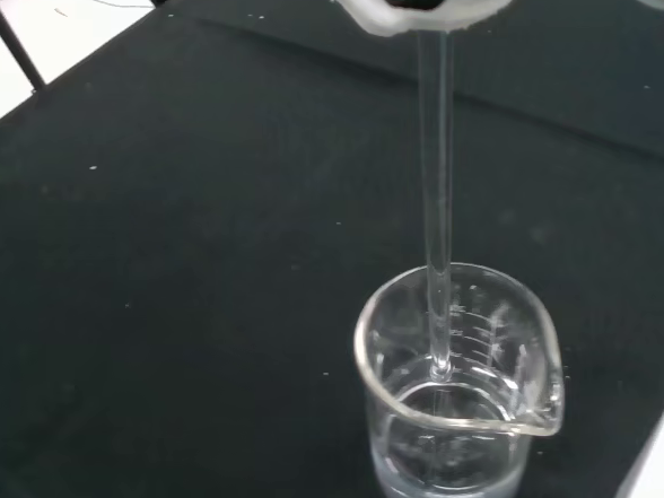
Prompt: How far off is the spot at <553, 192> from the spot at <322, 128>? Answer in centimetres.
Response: 15.7 cm

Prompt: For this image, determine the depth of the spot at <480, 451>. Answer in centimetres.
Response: 23.8 cm

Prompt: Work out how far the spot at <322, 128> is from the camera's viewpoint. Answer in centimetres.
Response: 46.7 cm

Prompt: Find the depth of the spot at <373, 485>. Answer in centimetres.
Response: 30.3 cm

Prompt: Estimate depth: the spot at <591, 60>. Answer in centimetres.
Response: 48.4 cm

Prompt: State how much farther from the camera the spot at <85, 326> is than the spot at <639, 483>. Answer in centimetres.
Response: 16.9 cm

